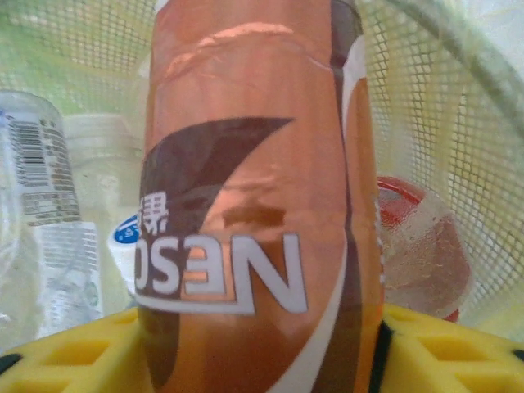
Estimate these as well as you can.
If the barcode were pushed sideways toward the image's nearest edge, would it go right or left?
left

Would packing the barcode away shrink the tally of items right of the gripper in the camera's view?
no

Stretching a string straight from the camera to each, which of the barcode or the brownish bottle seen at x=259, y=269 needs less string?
the brownish bottle

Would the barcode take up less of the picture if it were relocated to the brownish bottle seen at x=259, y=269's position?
no

